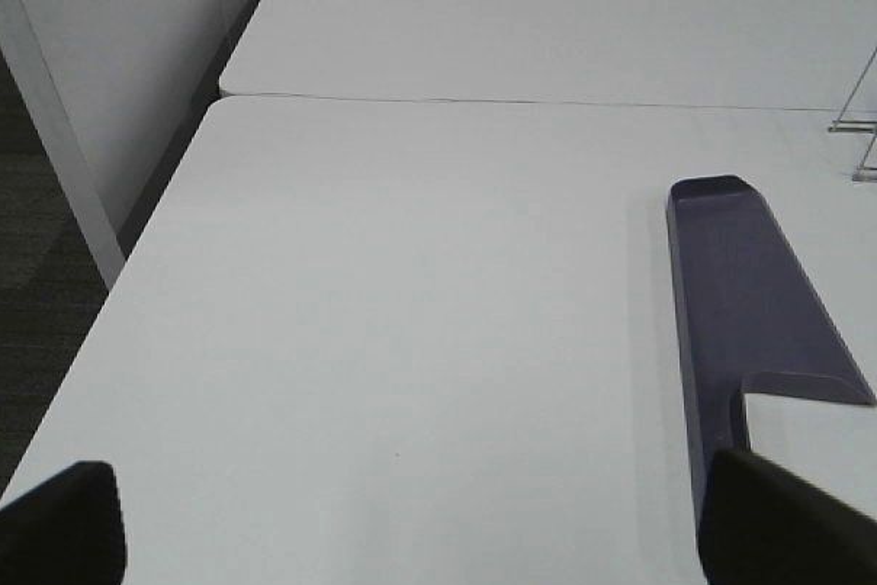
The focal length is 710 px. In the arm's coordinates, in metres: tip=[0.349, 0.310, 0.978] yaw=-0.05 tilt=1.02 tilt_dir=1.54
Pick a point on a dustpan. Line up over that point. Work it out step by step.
Dustpan: at (745, 307)
Where the gripper would land: below the image
Error right in the image: about 0.227 m
Error up in the image: about 0.256 m
Image right, in the arm's axes = (cos(yaw), sin(yaw)) = (cos(-0.05), sin(-0.05)) = (0.999, -0.050)
Image up, in the arm's axes = (-sin(yaw), cos(yaw)) = (0.050, 0.999)
Move = error right * image right + error up * image up = 0.227 * (0.999, -0.050) + 0.256 * (0.050, 0.999) = (0.240, 0.244) m
Goal = tip + move = (0.349, 0.310) + (0.240, 0.244) = (0.589, 0.554) m
Distance to move = sqrt(0.240^2 + 0.244^2) = 0.342 m
Lined up before the move (within 0.02 m)? 0.342 >= 0.02, so no
